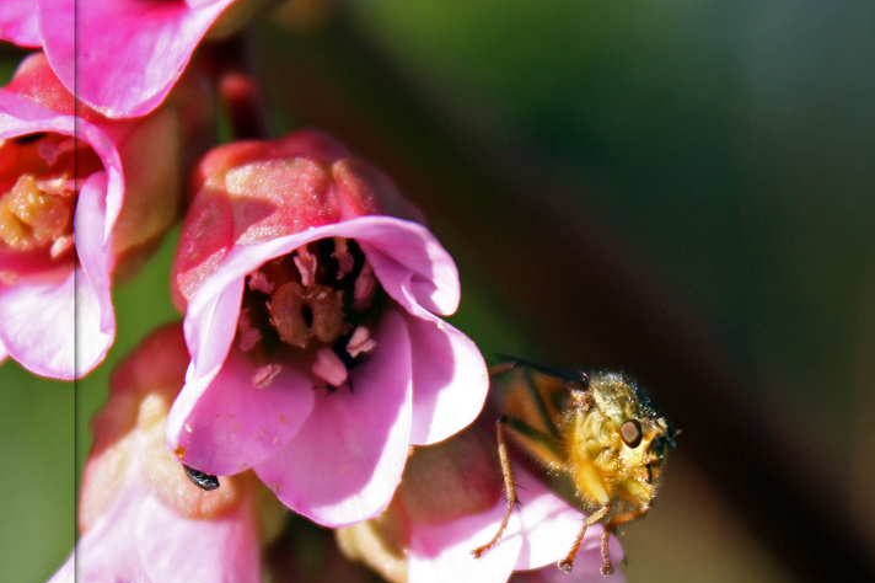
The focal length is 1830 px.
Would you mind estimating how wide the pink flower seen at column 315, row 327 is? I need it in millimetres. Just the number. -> 13
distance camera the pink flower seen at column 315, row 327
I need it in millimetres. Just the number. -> 94
